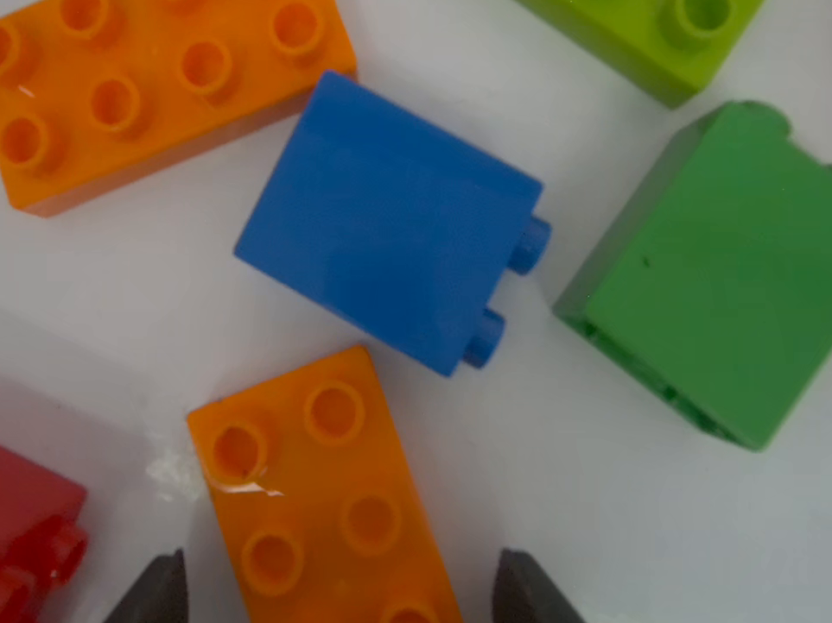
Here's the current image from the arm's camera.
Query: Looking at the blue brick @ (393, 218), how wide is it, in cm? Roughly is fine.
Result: 4 centimetres
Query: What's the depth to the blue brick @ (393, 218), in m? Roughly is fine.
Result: 0.09 metres
